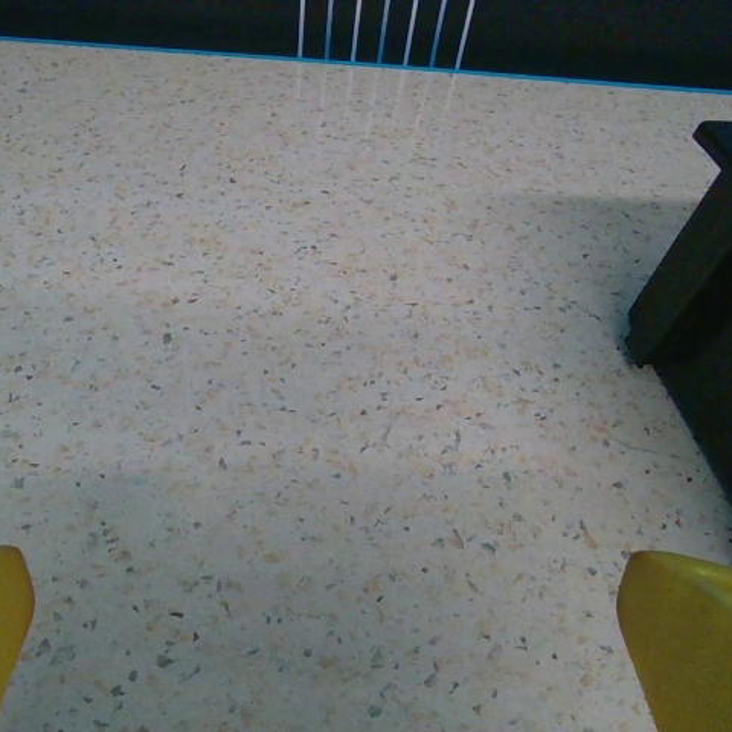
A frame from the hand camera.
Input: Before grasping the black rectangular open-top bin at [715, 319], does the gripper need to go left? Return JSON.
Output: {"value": false}
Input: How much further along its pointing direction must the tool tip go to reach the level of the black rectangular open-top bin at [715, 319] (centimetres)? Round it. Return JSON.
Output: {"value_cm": 11}
